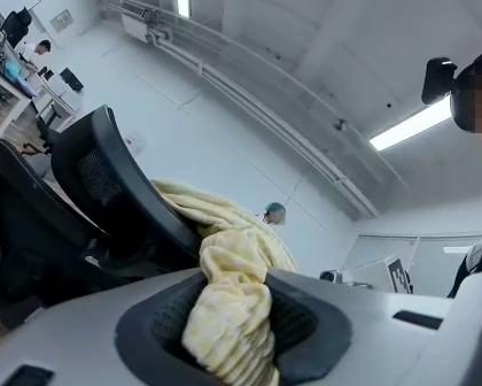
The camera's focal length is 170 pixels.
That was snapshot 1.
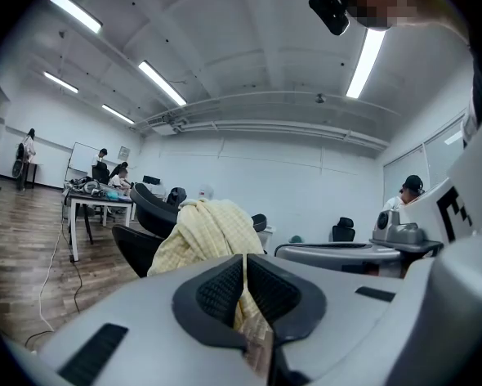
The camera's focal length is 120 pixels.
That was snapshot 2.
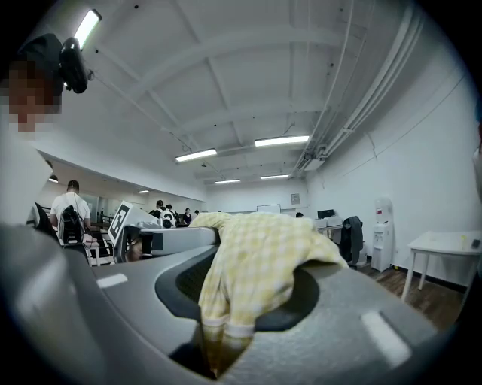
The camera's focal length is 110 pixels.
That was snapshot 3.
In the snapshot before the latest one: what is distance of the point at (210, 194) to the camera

2.89 m.

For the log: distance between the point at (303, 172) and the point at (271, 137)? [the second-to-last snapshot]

1.11 m.

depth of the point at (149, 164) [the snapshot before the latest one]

3.91 m.

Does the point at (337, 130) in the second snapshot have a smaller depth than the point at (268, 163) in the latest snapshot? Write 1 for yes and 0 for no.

1

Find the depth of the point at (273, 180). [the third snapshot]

5.15 m.

